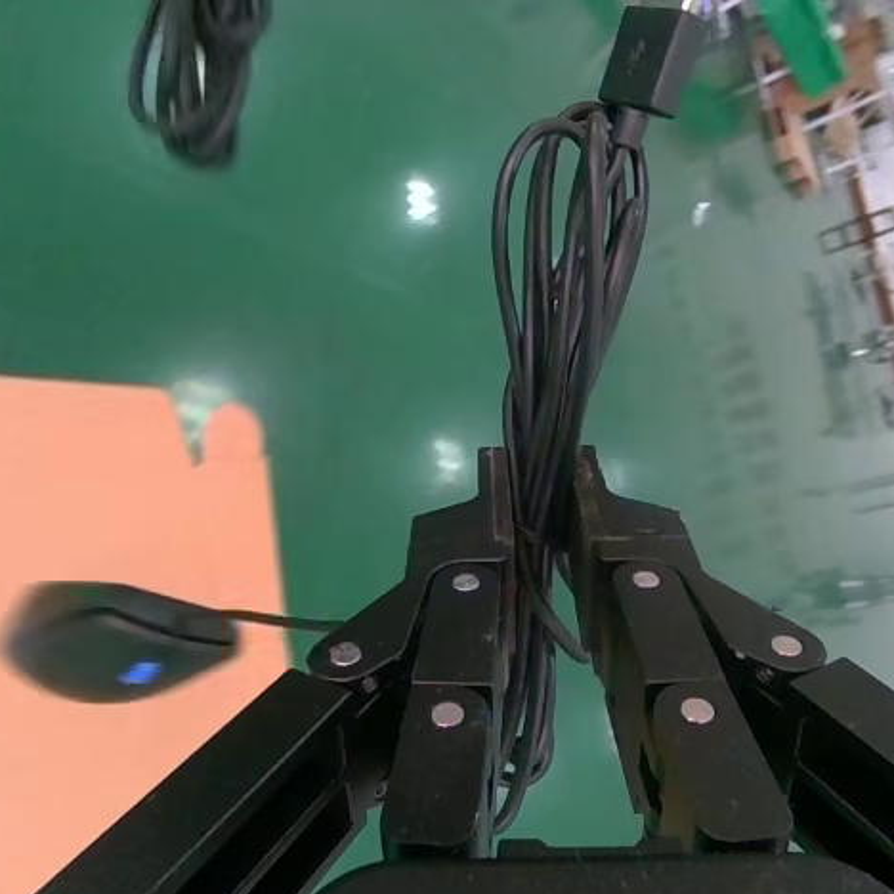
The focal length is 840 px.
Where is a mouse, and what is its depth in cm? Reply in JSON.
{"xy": [107, 640], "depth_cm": 51.0}
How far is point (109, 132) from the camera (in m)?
0.63
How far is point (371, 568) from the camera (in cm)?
74.0
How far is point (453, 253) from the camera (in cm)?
98.0
